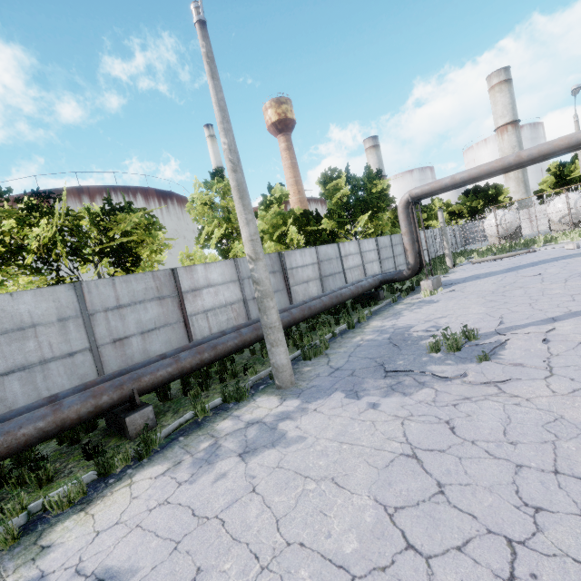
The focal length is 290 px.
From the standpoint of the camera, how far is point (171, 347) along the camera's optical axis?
996cm

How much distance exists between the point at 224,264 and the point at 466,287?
1152 centimetres

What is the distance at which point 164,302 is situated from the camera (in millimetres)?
9922

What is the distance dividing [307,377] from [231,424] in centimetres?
228

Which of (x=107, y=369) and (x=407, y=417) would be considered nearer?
(x=407, y=417)

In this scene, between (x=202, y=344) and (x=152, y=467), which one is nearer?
(x=152, y=467)

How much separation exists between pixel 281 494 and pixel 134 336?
732 cm

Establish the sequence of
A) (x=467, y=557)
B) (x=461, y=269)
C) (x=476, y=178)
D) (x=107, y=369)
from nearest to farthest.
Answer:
(x=467, y=557) < (x=107, y=369) < (x=476, y=178) < (x=461, y=269)

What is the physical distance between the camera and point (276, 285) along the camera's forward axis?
46.8 feet

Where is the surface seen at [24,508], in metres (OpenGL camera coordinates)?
(-3.94, -3.23, -4.29)

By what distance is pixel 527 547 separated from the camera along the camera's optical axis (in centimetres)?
247

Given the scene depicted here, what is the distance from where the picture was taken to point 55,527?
402 centimetres

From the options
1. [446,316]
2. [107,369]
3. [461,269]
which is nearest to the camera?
[107,369]

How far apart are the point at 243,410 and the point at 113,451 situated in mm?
2526

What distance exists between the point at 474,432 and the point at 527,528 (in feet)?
4.76

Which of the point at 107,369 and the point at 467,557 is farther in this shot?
the point at 107,369

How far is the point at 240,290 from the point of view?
1255 centimetres

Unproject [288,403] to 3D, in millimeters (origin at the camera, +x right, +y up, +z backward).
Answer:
(-48, -2395, -6156)

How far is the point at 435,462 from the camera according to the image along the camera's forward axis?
11.9 ft

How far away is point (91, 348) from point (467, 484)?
9124mm

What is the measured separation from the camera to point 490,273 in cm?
1641

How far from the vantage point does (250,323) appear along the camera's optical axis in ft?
33.3

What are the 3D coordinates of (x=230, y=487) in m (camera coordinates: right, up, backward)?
(-0.83, -2.73, -4.02)
